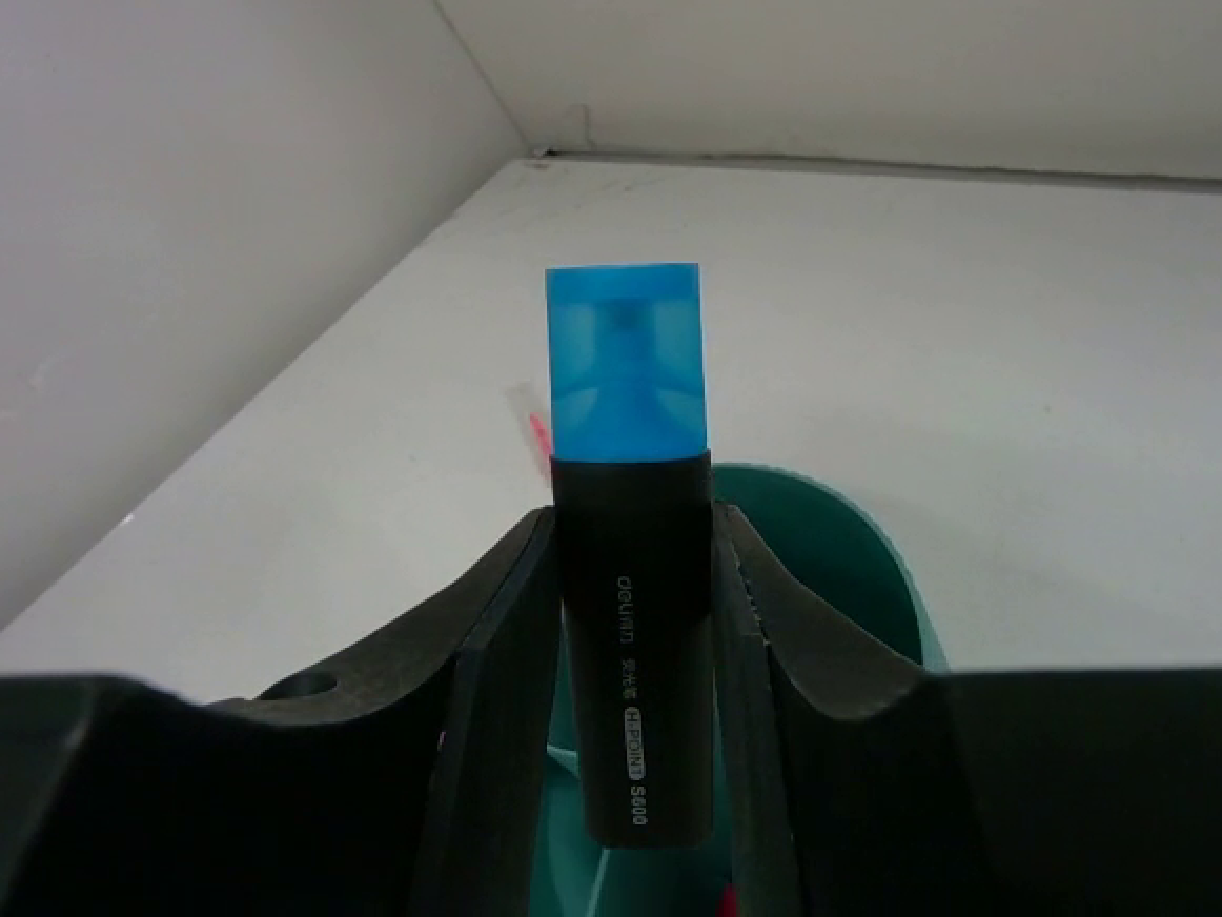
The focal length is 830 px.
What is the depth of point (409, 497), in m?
0.490
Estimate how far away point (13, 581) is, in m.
0.635
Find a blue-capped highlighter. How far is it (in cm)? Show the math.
Location: (625, 322)
Endpoints: (624, 265), (645, 845)
Size in the image = √((645 - 624)² + (845 - 265)²) = 580 px
Real size ≈ 10.0 cm
Depth = focal length × real size / size in the image = 830 × 10.0 / 580 = 14.3 cm
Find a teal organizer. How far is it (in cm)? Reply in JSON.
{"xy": [829, 547], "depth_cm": 26.3}
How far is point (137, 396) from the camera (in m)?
0.660
